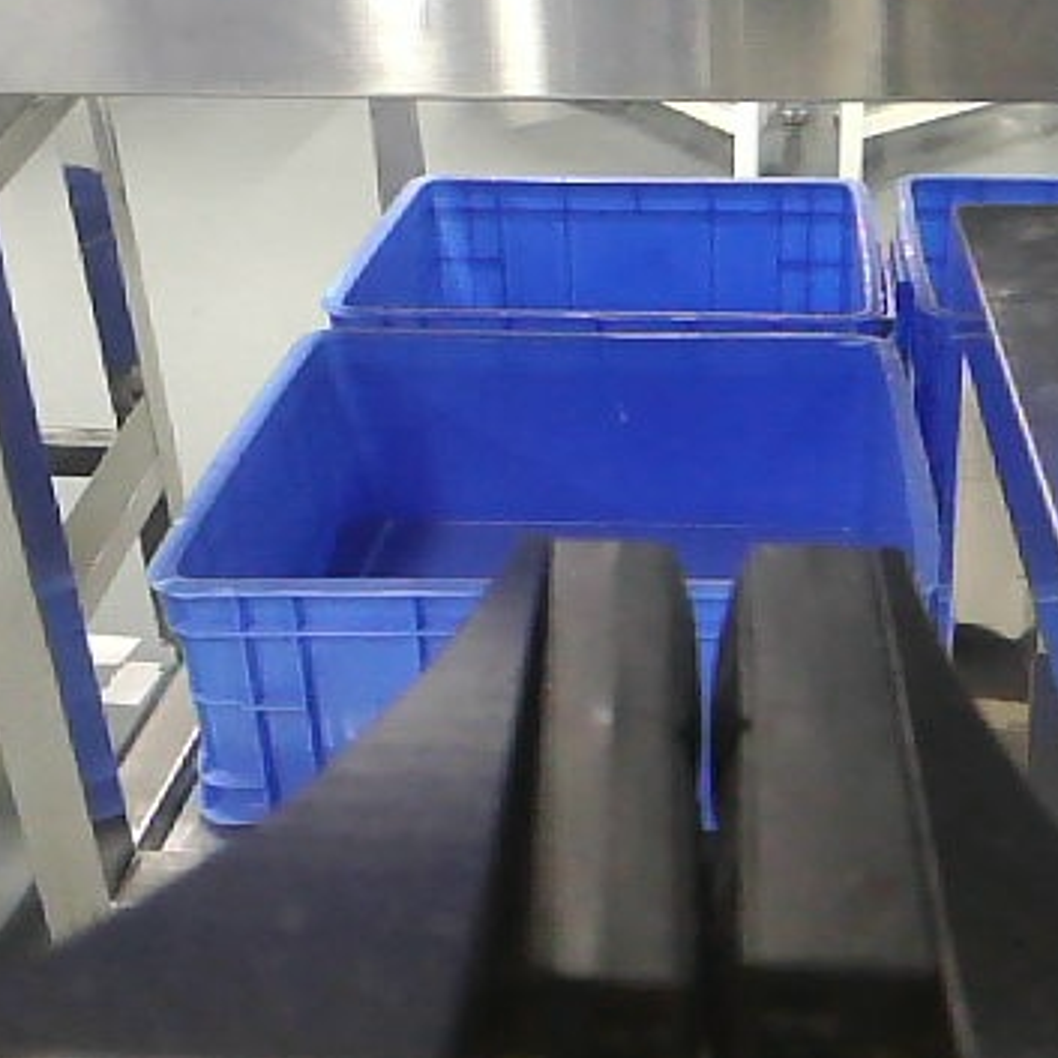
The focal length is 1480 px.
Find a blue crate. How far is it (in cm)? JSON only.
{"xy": [352, 526], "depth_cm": 107.9}
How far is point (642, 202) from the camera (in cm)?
139.6
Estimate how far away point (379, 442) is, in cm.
109.2
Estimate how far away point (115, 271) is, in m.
1.36
